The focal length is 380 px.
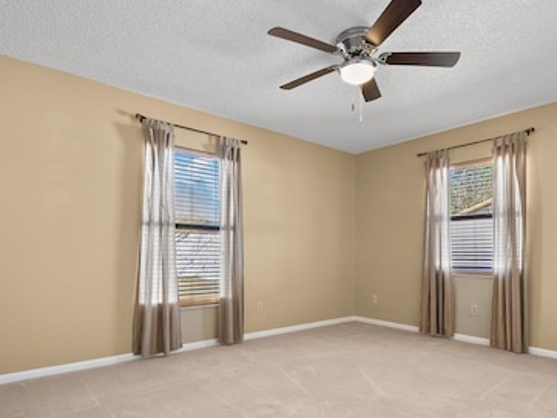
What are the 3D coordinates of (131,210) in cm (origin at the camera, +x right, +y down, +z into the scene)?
(-148, 4, 398)

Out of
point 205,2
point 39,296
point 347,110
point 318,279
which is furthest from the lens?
point 318,279

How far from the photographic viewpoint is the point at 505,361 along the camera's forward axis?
3.56 metres

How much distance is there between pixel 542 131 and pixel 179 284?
430 cm

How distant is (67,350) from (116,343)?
43 centimetres

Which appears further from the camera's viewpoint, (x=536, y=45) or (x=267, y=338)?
(x=267, y=338)

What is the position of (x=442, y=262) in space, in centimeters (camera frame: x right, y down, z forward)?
(212, 72, 478)

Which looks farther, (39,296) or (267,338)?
(267,338)

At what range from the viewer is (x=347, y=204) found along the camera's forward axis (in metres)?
6.18

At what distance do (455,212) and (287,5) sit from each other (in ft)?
11.1

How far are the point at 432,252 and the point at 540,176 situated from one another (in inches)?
57.9

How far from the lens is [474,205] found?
4660 millimetres

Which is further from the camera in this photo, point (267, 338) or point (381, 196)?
point (381, 196)

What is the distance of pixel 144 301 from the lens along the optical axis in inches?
151

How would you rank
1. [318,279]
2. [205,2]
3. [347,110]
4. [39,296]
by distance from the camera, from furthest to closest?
[318,279] → [347,110] → [39,296] → [205,2]

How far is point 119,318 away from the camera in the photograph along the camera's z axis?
3.78 meters

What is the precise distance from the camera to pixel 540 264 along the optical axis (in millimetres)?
3931

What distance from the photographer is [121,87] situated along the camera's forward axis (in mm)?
4043

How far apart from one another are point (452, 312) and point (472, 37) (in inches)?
125

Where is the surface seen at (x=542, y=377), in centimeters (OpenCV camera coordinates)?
(232, 148, 309)

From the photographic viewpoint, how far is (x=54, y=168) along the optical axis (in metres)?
3.60

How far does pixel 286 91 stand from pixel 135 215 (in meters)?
1.99

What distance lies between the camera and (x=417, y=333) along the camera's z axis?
16.2ft
